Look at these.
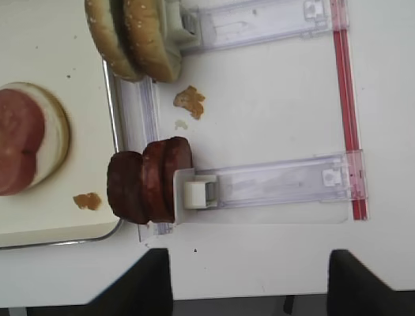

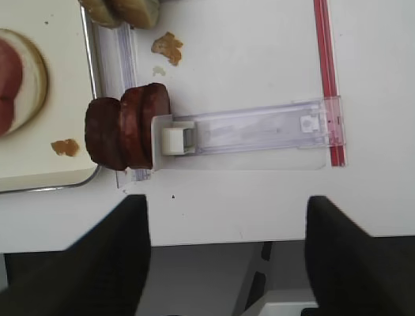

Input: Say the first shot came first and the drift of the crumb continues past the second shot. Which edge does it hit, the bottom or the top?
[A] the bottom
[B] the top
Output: B
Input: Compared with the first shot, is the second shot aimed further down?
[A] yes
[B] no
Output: A
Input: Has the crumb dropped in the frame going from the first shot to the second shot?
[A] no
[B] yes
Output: A
